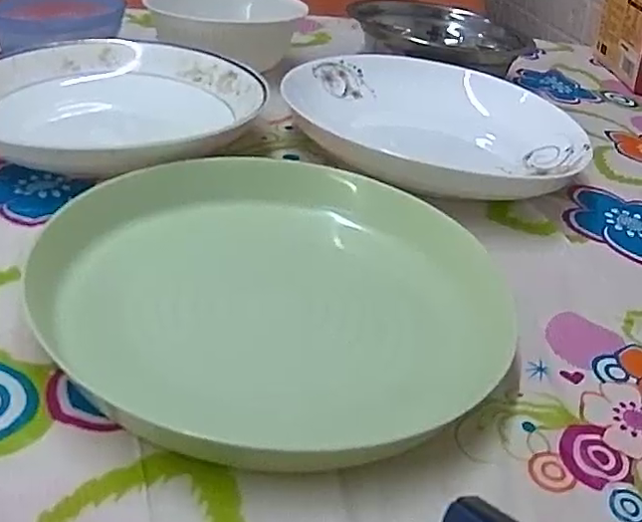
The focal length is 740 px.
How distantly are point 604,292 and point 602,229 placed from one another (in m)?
0.067

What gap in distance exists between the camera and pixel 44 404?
0.220 metres

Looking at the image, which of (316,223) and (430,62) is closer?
(316,223)

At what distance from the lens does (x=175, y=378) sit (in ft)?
0.789

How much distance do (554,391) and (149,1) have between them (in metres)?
0.387

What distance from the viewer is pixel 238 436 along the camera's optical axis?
222 mm

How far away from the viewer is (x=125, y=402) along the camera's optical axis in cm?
22.6

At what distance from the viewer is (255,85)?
1.348ft

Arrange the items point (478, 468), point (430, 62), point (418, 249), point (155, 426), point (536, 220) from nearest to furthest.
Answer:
point (155, 426), point (478, 468), point (418, 249), point (536, 220), point (430, 62)

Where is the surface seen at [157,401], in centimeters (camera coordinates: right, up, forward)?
(-5.2, -4.5, 22.9)

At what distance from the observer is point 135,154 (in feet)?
1.053

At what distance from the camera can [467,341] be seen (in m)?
0.279

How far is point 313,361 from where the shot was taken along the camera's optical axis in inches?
10.17

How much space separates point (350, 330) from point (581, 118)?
0.357 metres

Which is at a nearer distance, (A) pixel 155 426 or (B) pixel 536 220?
(A) pixel 155 426

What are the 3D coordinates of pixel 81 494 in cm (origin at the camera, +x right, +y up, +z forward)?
(-6.6, -6.5, 19.3)

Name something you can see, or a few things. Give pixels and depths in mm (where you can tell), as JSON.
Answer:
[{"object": "gold-rimmed white plate", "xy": [107, 105], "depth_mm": 423}, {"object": "pale green plate", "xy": [269, 305], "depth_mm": 283}, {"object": "grey motif", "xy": [434, 123], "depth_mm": 470}, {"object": "blue bowl", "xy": [54, 17]}, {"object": "steel bowl", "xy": [441, 31]}, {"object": "white bowl", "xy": [226, 20]}]

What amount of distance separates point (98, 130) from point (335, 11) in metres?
0.768
